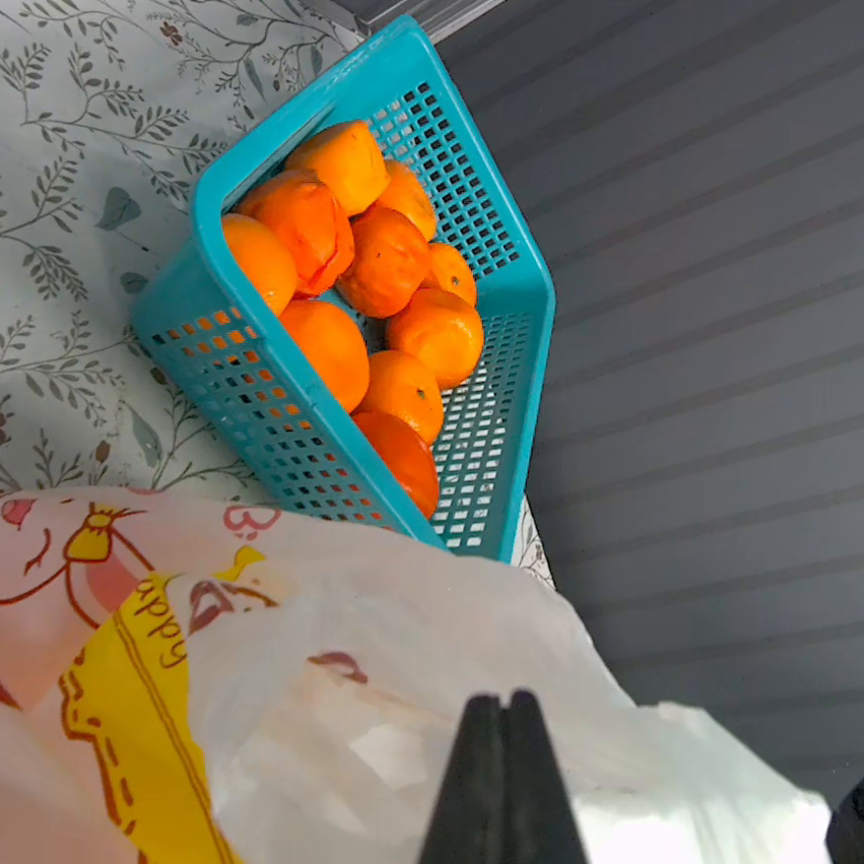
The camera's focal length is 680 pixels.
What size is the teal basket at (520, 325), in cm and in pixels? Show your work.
Actual size ≈ 26.3 cm
Opposite edges: (243, 139), (525, 492)
Size in the image = √((525 − 243)² + (492 − 139)²) = 452 px
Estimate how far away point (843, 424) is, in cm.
61.1
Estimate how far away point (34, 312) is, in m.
0.31
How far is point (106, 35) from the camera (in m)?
0.39
